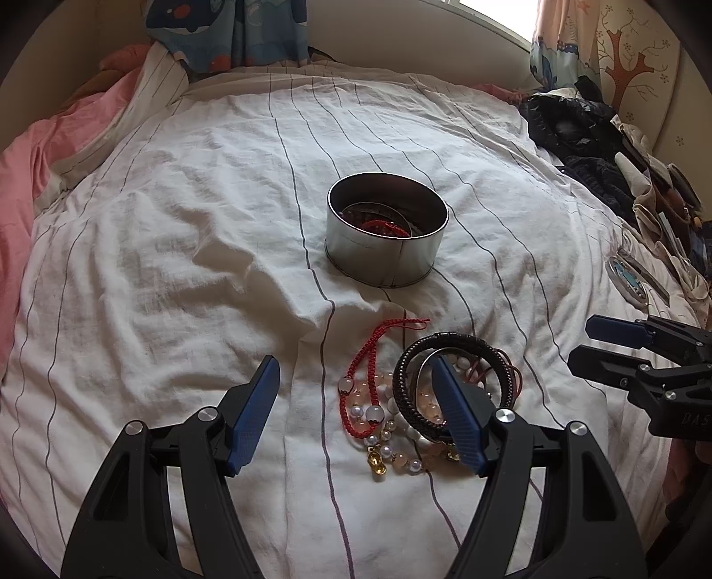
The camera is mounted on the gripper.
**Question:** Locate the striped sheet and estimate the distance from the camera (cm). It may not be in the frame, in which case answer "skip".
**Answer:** 177,222, 19.2 cm

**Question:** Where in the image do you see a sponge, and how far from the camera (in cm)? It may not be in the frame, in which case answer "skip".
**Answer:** skip

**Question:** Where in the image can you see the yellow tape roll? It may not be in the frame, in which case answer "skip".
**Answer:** skip

